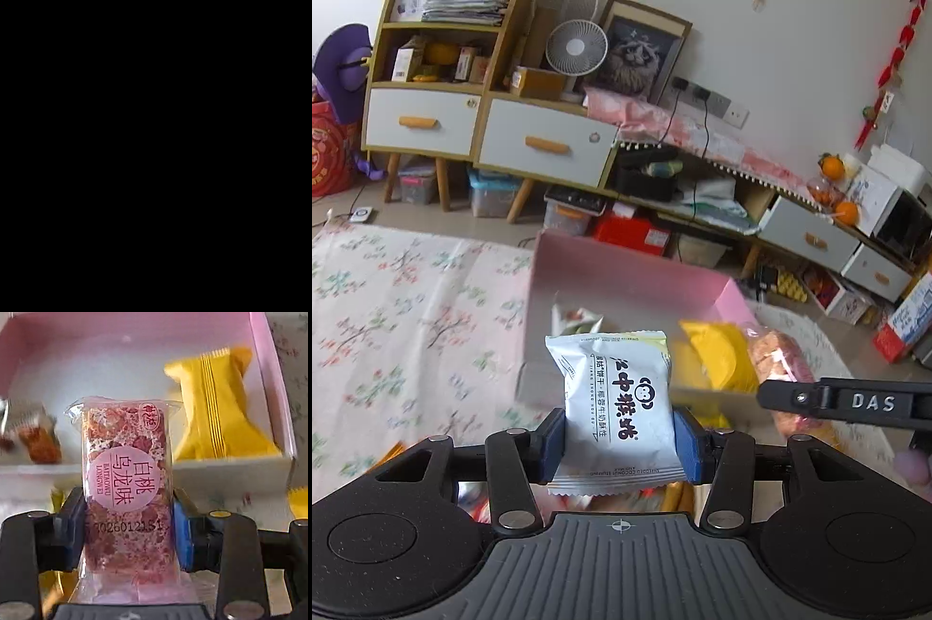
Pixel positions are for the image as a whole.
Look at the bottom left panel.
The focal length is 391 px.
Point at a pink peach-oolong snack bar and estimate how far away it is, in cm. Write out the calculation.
Position in the image: (127, 471)
Opposite edges: (85, 492), (171, 489)
Size in pixels = sqrt((171 - 85)**2 + (492 - 489)**2) = 86 px
True size ~ 2.8 cm
Distance from the camera = focal length * true size / size in pixels = 391 * 2.8 / 86 = 12.7 cm
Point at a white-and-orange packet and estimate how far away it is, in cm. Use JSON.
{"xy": [16, 429], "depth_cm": 26.5}
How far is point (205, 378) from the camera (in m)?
0.257
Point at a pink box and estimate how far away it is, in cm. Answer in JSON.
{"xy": [267, 345], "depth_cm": 27.5}
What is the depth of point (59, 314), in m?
0.377
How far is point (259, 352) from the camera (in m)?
0.313
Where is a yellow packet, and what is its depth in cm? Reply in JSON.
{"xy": [212, 413], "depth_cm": 23.6}
